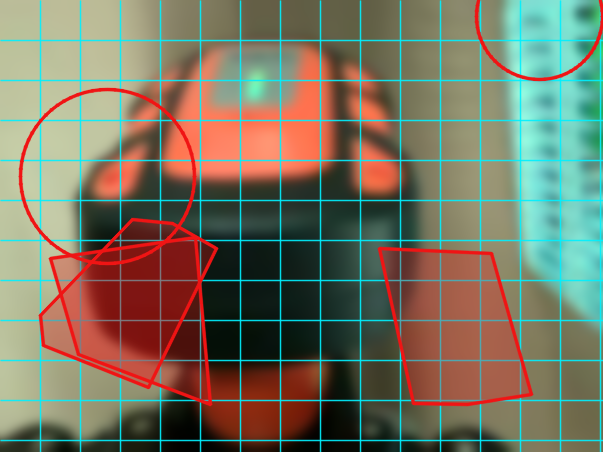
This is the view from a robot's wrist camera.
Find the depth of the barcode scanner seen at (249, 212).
approx. 9.1 centimetres
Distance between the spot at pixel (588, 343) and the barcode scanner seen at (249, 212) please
approx. 56.2 centimetres
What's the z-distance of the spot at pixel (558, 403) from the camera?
approx. 57.1 centimetres
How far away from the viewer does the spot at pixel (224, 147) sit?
approx. 10.5 centimetres
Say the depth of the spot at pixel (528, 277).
approx. 50.9 centimetres
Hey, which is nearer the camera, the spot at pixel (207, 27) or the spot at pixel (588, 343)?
the spot at pixel (207, 27)
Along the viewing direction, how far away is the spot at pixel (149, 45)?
approx. 37.6 centimetres
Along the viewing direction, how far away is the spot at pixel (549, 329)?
approx. 53.5 centimetres
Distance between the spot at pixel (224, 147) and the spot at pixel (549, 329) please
approx. 51.5 centimetres
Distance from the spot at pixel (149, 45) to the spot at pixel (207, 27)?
approx. 4.3 centimetres
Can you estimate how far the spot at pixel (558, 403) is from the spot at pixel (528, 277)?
approx. 16.1 centimetres
